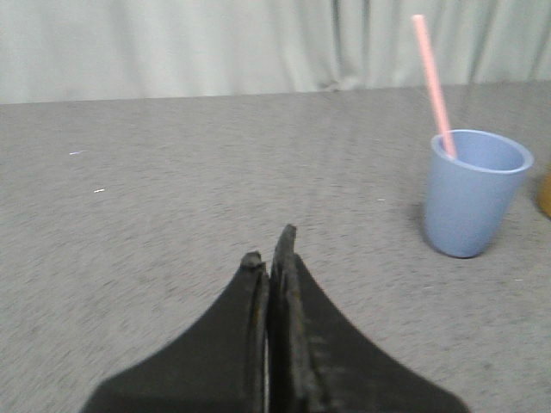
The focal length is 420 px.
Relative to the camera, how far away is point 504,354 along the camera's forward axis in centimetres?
32.0

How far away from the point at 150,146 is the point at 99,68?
20.1 cm

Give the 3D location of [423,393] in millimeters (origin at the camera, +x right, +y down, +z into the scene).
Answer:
(21, 30, 61)

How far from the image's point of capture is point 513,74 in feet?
2.815

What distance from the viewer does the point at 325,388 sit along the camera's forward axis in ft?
0.199

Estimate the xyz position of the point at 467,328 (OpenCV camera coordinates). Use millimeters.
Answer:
(152, 112, 339)

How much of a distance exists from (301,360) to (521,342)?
1.081ft

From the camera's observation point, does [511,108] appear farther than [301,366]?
Yes

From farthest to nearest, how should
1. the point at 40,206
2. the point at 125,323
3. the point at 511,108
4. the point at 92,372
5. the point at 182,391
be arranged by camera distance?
the point at 511,108
the point at 40,206
the point at 125,323
the point at 92,372
the point at 182,391

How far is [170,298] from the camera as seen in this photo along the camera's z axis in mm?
355

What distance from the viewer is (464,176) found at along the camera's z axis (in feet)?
1.156

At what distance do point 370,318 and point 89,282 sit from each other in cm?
24.1

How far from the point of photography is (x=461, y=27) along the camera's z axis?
782mm

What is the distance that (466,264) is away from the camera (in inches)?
15.80

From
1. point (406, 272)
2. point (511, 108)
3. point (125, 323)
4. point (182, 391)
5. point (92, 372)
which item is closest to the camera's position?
point (182, 391)

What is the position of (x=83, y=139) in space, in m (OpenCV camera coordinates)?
(-0.268, -0.066, 0.590)

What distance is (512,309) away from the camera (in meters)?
0.357

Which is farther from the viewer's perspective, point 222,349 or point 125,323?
point 125,323

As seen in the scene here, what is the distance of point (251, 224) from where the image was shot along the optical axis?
0.442 m

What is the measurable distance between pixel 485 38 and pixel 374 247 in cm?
59.5

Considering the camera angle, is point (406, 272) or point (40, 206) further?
point (40, 206)

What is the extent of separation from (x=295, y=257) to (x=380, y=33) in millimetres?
716

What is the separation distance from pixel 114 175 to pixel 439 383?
16.02 inches
